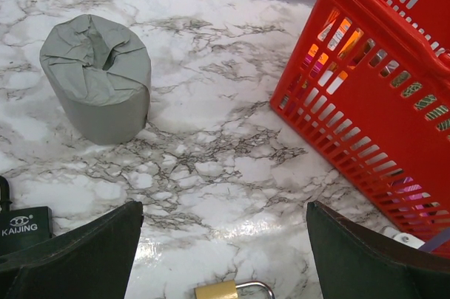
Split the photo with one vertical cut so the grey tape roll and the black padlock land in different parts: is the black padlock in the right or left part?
left

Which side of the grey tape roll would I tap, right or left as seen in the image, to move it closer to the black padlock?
right

